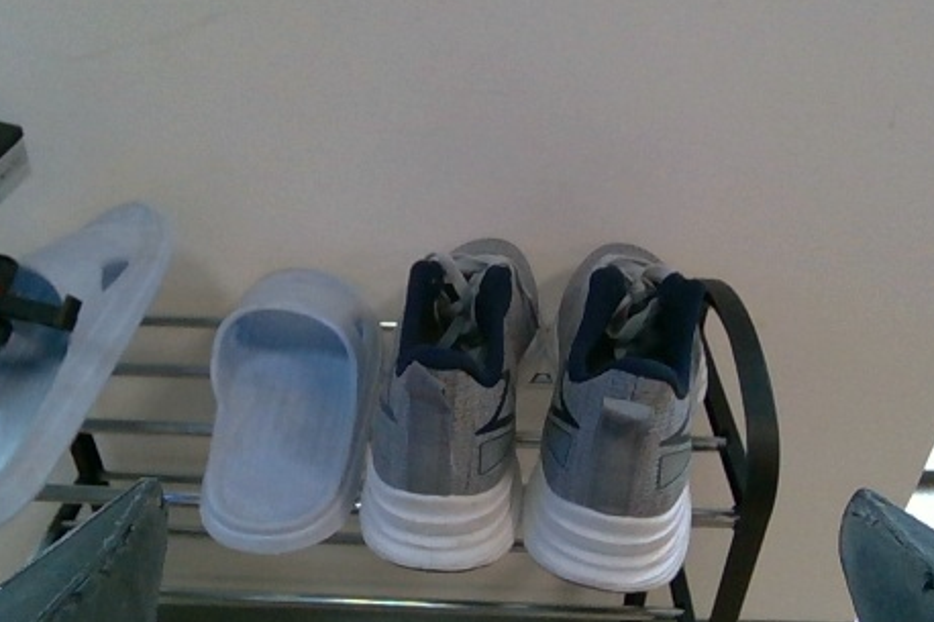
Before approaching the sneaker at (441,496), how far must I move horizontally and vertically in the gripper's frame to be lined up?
8 mm left / 207 mm down
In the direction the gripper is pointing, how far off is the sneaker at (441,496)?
About 233 mm
